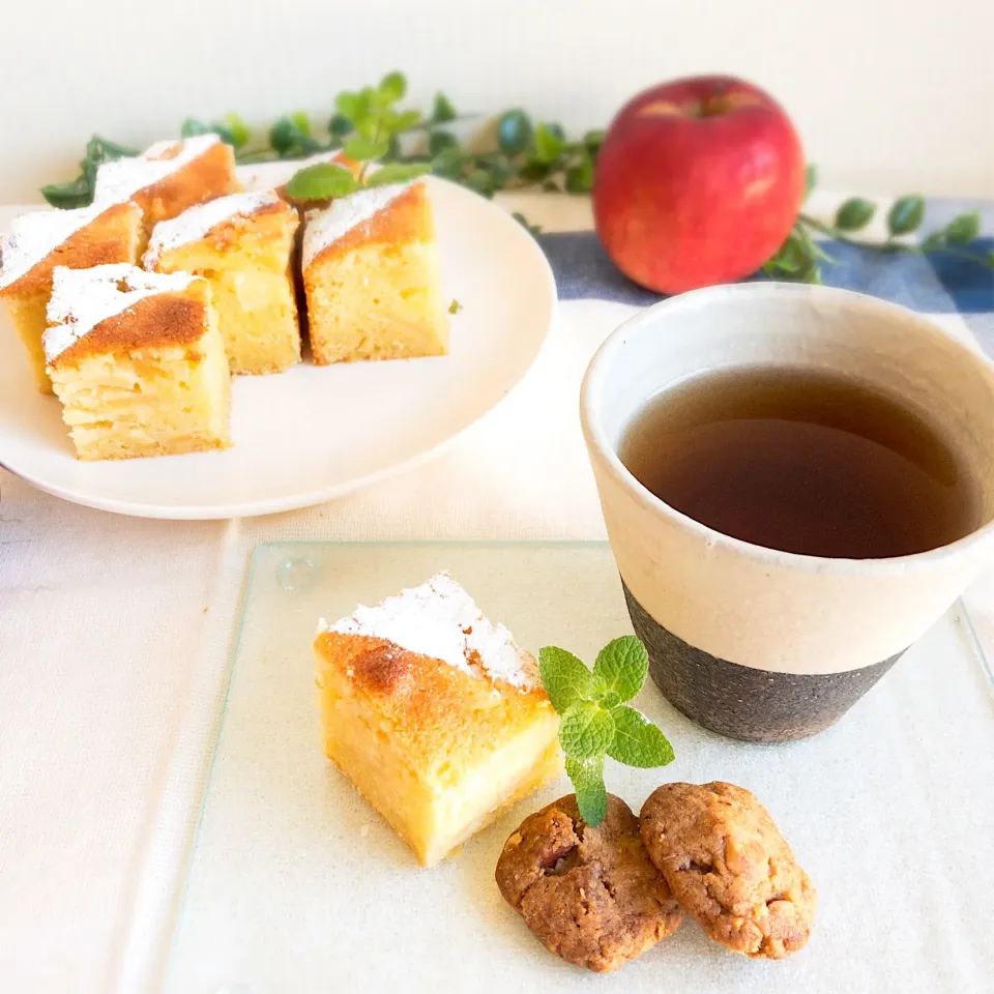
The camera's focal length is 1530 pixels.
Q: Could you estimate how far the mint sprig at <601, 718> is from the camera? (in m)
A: 0.358 m
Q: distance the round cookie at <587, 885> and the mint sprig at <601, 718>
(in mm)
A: 39 mm
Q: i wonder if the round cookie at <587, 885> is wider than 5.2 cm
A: No
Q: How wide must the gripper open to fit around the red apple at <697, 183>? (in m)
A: 0.079 m
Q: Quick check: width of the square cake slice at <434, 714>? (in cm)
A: 5.1 cm
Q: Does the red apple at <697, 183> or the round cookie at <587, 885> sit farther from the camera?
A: The red apple
